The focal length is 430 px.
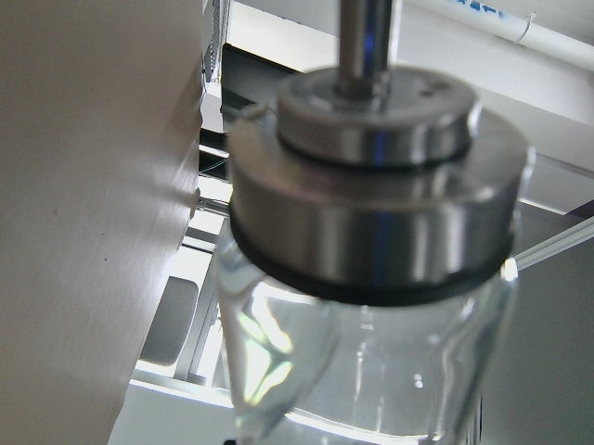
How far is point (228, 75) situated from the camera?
88.2 centimetres

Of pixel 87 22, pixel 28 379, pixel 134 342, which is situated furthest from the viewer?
pixel 134 342

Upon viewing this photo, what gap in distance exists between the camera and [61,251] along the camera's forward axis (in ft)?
1.417

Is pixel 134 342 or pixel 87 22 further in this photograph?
pixel 134 342

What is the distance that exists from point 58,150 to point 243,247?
0.178 metres

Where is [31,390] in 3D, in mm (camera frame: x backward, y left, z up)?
(-455, 285, -181)

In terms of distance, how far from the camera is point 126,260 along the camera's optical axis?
2.255 ft

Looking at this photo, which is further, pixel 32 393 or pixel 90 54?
pixel 32 393

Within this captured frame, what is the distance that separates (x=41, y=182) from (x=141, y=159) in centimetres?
26.3

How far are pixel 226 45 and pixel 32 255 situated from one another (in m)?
0.567

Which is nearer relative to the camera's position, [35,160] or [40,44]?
[40,44]

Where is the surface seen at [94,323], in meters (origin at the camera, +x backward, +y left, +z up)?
(-0.610, 0.290, -0.145)

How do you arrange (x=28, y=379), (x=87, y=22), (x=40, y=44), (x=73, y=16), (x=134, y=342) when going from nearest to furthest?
(x=40, y=44), (x=73, y=16), (x=87, y=22), (x=28, y=379), (x=134, y=342)

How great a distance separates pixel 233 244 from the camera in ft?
1.350

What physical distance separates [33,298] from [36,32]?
0.787 feet

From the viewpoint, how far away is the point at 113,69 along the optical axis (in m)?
0.425

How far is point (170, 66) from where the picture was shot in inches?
24.12

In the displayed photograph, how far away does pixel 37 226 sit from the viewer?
0.368m

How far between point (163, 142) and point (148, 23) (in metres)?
0.243

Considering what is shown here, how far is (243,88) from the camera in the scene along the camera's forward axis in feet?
2.978

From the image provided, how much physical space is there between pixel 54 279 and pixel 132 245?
261mm

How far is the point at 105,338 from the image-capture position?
70.0cm

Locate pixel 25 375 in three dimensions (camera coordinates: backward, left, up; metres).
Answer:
(-0.430, 0.274, -0.155)
